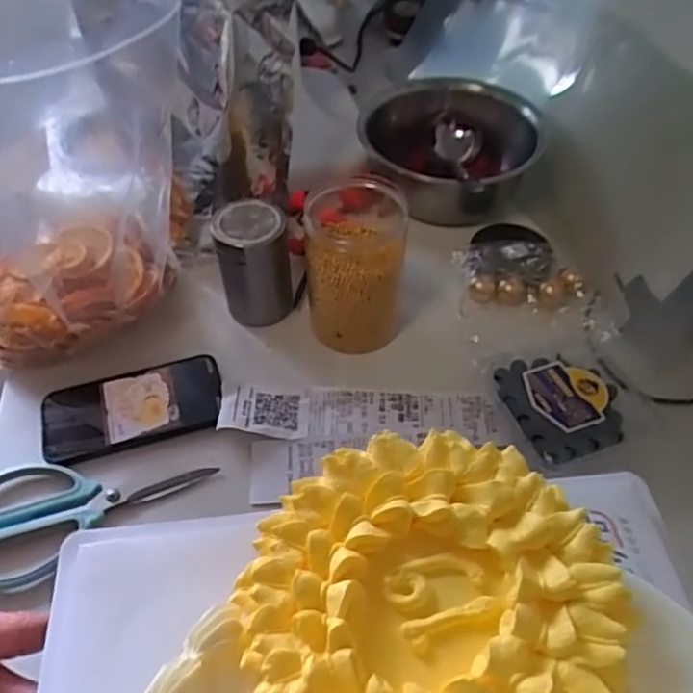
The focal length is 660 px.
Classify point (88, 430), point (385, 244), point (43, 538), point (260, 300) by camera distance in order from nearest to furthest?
point (43, 538) → point (385, 244) → point (260, 300) → point (88, 430)

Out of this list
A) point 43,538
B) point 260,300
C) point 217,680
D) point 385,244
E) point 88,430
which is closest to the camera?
point 217,680

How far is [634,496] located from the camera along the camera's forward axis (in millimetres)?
361

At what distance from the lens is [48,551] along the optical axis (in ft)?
1.57

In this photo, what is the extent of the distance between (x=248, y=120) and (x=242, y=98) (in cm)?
4.1

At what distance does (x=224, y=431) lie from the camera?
53.9 centimetres

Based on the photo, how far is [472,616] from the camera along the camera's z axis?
224 mm

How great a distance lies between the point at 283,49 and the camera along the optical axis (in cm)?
58.7

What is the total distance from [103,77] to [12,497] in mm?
358

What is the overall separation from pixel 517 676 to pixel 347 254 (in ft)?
1.26

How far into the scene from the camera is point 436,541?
0.790ft

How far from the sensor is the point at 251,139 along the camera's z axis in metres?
0.65

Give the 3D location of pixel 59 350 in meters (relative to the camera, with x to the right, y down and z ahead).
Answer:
(-0.247, 0.004, 0.566)

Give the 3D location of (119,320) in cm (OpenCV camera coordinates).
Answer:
(-19.8, -2.3, 57.6)

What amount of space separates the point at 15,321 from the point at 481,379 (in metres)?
0.40

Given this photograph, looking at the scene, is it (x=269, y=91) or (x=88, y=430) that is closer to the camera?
(x=269, y=91)

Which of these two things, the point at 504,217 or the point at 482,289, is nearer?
the point at 482,289

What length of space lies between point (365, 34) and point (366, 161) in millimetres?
462

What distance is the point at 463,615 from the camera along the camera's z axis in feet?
0.73

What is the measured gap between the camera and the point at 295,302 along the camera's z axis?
0.63m

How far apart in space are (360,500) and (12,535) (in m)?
0.35

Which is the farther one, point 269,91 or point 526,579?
point 269,91

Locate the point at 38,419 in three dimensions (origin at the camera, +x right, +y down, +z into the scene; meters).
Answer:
(-0.270, 0.064, 0.577)
